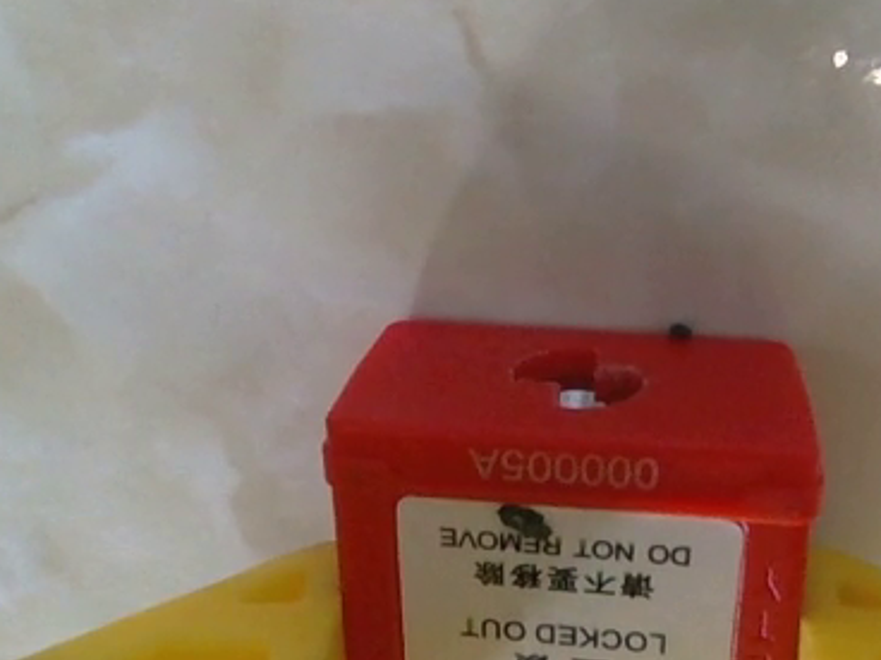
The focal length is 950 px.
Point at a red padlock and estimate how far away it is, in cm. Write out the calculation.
Position in the image: (580, 510)
Edges: (341, 572), (803, 572)
Apparent size = 803 - 341 = 462 px
Real size: about 3.6 cm
Depth = focal length * real size / apparent size = 950 * 3.6 / 462 = 7.4 cm
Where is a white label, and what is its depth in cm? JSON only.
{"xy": [568, 632], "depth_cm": 7.5}
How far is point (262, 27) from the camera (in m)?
0.083
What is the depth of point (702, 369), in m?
0.082
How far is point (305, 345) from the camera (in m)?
0.094
